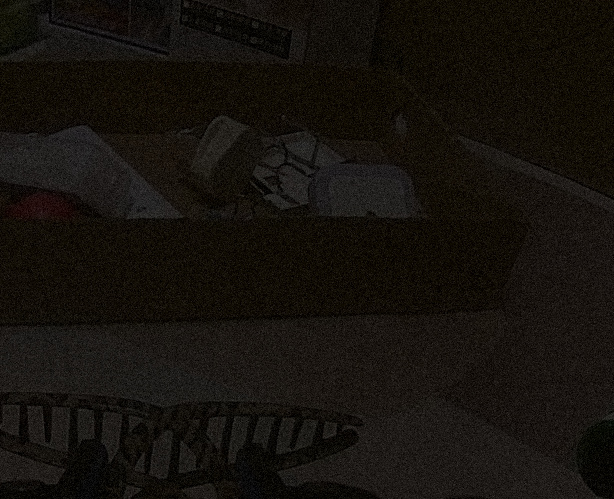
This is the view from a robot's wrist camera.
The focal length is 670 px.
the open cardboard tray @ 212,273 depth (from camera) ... 323 mm
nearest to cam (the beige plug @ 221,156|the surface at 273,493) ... the surface at 273,493
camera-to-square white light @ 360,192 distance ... 384 mm
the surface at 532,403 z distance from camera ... 344 mm
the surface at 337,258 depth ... 339 mm
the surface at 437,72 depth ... 593 mm
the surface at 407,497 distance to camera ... 279 mm
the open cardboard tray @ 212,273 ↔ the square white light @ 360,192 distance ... 108 mm
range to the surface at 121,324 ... 328 mm
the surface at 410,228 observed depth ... 340 mm
